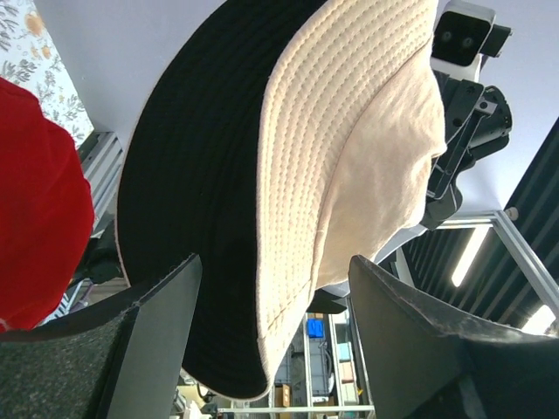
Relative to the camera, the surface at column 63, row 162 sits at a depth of twenty-one centimetres.
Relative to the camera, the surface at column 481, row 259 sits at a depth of three hundred twenty centimetres.
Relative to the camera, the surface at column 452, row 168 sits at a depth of thirty centimetres.
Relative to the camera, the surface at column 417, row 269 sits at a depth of four hundred thirty-six centimetres.
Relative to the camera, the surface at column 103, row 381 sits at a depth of seven centimetres.
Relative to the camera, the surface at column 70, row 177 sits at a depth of twenty-one centimetres.
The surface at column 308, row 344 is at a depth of four hundred ninety-two centimetres.
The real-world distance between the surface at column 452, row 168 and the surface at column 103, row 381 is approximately thirty-one centimetres.
